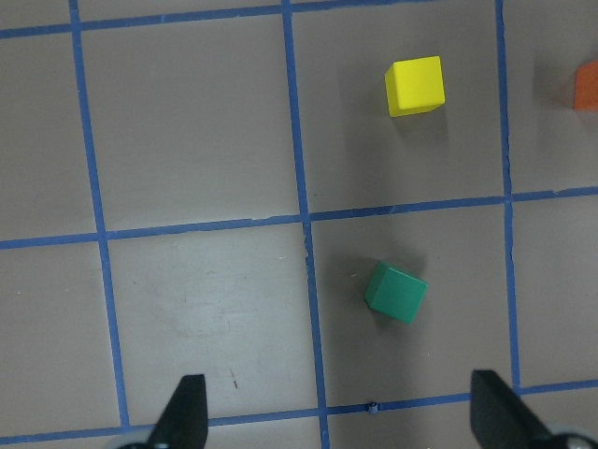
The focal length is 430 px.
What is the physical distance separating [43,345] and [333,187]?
392 mm

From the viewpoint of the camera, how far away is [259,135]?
1.643 feet

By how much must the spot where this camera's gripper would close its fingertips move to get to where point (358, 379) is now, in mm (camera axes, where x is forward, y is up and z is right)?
(367, -128, 57)

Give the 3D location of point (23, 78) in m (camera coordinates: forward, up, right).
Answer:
(0.489, 0.168, -0.315)

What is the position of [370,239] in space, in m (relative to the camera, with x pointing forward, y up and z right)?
(0.513, -0.016, 0.082)

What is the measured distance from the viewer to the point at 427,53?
498mm

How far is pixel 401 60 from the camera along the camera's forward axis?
1.632 feet

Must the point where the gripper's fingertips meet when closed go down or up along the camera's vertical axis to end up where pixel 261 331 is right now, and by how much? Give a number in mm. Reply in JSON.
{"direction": "down", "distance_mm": 69}

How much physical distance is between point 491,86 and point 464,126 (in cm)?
5.5

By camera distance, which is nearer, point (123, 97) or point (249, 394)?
point (123, 97)

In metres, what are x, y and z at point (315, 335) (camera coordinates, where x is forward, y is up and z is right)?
(0.521, -0.131, 0.017)

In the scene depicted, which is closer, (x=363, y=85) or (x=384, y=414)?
(x=363, y=85)

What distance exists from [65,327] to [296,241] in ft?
0.959

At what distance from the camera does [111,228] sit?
50.6cm

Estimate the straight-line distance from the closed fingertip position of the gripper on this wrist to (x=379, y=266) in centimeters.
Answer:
35.3

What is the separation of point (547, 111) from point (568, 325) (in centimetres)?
25.9

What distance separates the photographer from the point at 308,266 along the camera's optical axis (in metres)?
0.515

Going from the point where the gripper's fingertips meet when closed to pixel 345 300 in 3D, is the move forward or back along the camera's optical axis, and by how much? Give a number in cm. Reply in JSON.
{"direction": "forward", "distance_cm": 35.8}

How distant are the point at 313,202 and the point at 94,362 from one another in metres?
0.324

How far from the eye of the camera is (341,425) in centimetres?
53.1

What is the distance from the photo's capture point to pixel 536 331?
0.527m

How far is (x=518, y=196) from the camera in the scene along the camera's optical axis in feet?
1.684

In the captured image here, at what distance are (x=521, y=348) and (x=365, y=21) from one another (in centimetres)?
43.0

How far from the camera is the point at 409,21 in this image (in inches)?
19.45
